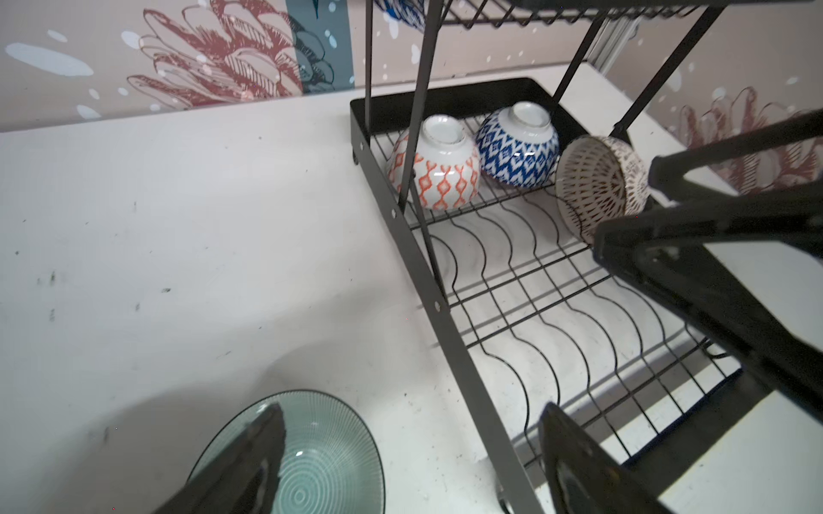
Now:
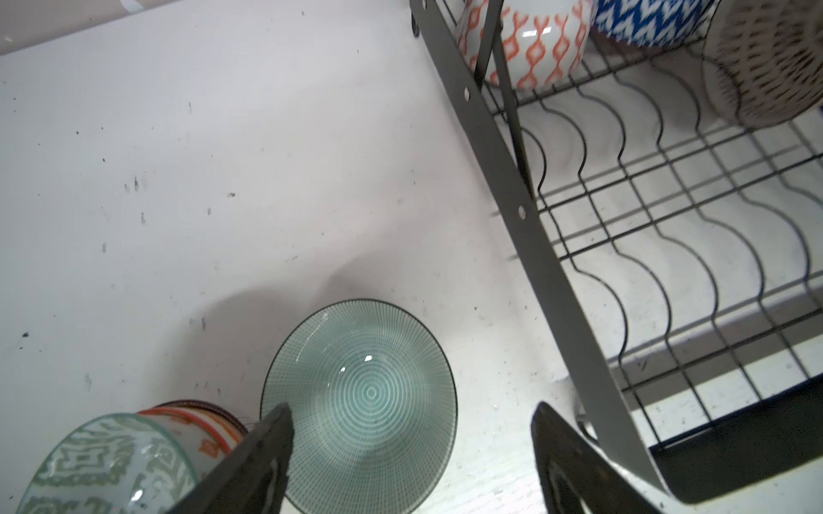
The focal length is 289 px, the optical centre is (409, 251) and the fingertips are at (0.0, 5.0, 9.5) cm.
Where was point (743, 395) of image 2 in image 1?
[619, 455]
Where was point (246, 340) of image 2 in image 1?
[159, 449]
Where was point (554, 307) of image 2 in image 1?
[466, 387]
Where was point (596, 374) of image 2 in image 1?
[505, 452]
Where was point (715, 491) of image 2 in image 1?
out of view
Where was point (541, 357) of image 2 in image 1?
[464, 439]
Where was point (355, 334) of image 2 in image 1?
[288, 429]
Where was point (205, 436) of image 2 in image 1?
out of view
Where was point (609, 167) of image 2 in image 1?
[503, 269]
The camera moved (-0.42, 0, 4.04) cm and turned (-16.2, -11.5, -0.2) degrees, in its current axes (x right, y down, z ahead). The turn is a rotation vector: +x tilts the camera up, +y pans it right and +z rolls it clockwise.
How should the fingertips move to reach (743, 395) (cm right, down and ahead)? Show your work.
Same point in image 1: (619, 455)
Lens distortion: small
Without the rotation = (619, 455) rotated by (16.2, 11.5, 0.2) degrees = (679, 374)
Disparity in x = 679 - 743 = -64 px
Pixels from centre = 679 - 409 = 270 px
Depth = (focal length × move right - pixels from centre × move ahead) / disparity = (289 × (-0.42) - 270 × 4.04) / (-64) = (-121.38 - 1090.8) / (-64) = -1212.18 / (-64) = 18.9 cm
Right of the camera ≈ 21.9 cm
Down from the camera ≈ 8.9 cm
Offset = (right, down, depth) - fingertips = (21.9, 8.9, 18.9) - (0.0, 5.0, 9.5) = (21.9, 3.9, 9.4) cm
Would the fingertips close on that exact spot? no
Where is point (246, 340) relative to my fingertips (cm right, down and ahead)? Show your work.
Same point in image 1: (159, 449)
Lens distortion: small, but non-square pixels can throw off triangulation
Depth ≈ 23.4 cm
Right of the camera ≈ -13.2 cm
Down from the camera ≈ 6.8 cm
Offset = (right, down, depth) - fingertips = (-13.2, 6.8, 23.4) - (0.0, 5.0, 9.5) = (-13.2, 1.8, 13.9) cm
Would the fingertips close on that exact spot? no
